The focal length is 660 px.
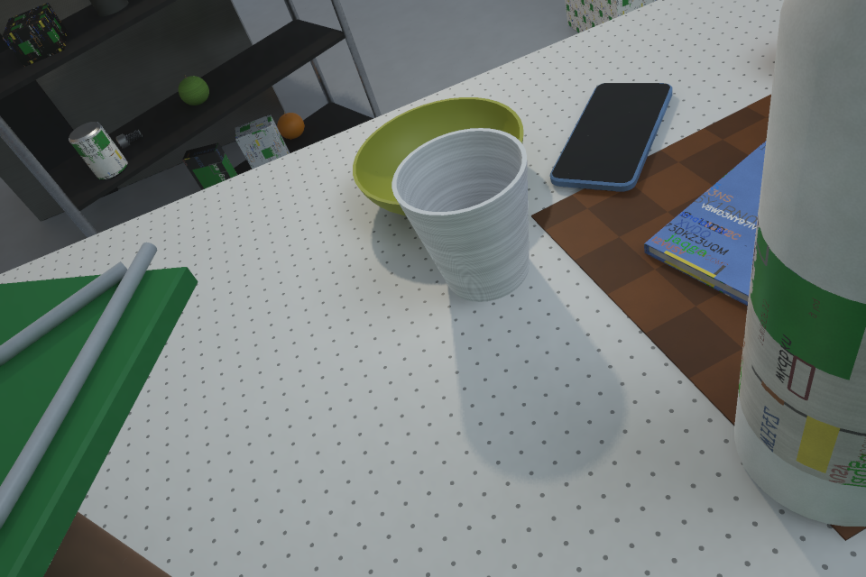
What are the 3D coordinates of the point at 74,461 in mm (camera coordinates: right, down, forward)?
(-77, 37, 141)

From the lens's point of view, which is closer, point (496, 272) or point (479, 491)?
point (479, 491)

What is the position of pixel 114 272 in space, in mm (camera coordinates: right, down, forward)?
(-87, -4, 179)

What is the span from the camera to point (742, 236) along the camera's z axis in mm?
432

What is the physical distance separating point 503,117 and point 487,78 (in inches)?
5.34

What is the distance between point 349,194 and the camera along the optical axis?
1.982 feet

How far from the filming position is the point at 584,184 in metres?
0.516

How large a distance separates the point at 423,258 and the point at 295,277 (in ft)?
0.361

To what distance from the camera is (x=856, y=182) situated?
0.183 m

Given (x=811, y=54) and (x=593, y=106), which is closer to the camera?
(x=811, y=54)

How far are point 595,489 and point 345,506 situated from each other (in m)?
0.144

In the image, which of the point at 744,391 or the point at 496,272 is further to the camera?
the point at 496,272

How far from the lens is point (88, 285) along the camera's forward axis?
177mm

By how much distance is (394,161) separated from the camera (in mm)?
594

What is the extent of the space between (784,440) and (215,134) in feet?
6.493

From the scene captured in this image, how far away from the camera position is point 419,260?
51.7 cm

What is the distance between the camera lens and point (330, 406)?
440 millimetres

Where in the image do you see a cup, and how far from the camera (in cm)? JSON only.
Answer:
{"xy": [477, 233], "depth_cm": 40.9}
